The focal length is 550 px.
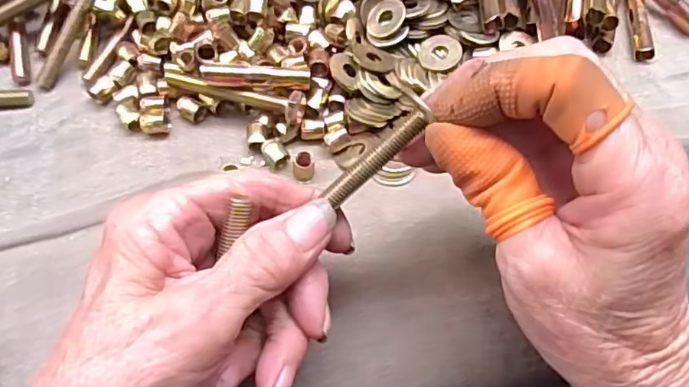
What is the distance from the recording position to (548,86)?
13.9 cm

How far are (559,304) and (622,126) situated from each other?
0.053 meters

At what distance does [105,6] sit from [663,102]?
0.918ft

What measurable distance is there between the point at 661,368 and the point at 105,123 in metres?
0.247

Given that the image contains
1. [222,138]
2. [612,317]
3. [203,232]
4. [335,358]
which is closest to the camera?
[612,317]

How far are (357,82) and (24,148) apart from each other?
0.156 meters

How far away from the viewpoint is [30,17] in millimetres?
288

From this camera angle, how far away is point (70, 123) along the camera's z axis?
267 mm

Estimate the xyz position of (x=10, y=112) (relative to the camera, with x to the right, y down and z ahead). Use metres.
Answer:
(-0.155, -0.038, 0.268)

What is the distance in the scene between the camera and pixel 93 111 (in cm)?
26.9

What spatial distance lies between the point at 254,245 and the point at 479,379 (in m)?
0.114

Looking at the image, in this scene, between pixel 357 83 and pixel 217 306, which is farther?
pixel 357 83

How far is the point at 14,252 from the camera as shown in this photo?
0.239m

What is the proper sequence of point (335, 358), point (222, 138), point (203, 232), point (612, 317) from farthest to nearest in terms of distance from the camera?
point (222, 138) → point (335, 358) → point (203, 232) → point (612, 317)

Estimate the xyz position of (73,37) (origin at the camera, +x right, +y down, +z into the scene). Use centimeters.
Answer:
(-12.9, -7.5, 27.2)

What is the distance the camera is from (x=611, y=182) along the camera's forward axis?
13.5 cm

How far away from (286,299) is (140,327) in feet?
0.168

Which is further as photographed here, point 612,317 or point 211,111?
point 211,111

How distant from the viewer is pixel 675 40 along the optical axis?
0.943ft

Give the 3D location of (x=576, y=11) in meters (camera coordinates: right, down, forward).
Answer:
(0.120, -0.094, 0.275)

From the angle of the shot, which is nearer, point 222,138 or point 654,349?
point 654,349

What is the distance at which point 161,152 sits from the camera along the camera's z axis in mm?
260

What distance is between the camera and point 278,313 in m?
0.189
